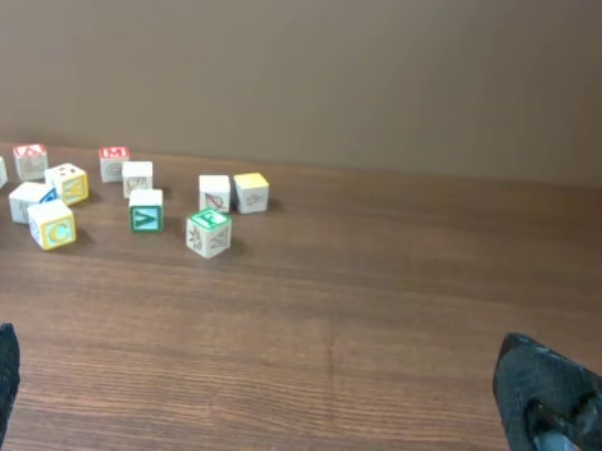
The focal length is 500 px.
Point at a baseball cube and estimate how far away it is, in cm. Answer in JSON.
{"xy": [67, 179], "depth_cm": 49.3}
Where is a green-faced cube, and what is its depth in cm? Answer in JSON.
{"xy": [145, 198], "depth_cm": 47.0}
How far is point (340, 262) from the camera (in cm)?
44.7
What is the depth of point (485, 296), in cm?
41.9
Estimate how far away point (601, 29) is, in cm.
56.6
